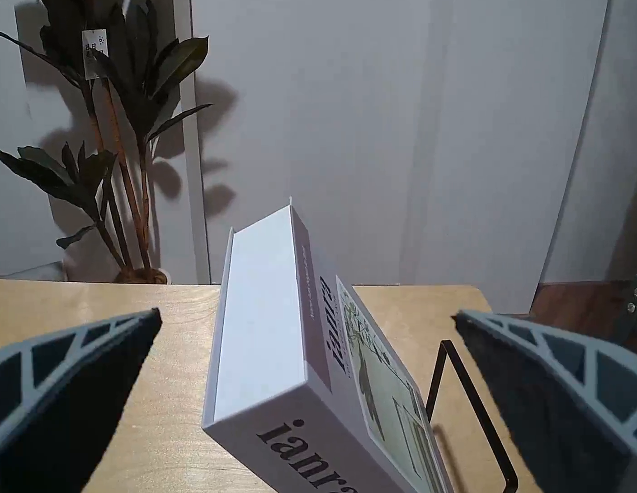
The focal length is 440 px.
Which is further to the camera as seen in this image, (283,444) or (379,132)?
(379,132)

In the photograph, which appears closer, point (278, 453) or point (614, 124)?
point (278, 453)

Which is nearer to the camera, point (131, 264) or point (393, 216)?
point (131, 264)

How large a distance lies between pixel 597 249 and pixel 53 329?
2.02 metres

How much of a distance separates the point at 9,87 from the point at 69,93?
1.250ft

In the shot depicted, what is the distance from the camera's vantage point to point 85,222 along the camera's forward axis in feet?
4.95

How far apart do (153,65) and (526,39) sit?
3.615ft

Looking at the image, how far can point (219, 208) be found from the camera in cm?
169.5

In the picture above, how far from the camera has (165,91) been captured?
1207 mm

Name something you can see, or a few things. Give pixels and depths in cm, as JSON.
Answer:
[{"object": "pale grey-white book", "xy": [310, 404], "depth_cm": 16.4}, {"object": "rack", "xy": [481, 407], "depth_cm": 28.0}]

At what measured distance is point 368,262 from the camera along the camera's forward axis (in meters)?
1.85

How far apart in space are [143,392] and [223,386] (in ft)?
1.06

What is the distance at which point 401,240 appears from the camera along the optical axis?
1.79 m

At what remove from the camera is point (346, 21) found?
1344 mm

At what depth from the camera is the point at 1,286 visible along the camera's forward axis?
1.887ft

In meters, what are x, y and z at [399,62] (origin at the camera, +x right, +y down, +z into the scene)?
(0.277, -0.614, 1.412)

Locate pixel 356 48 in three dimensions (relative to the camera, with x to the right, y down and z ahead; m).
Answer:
(0.129, -0.651, 1.389)

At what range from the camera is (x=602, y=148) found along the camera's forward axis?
1.59m
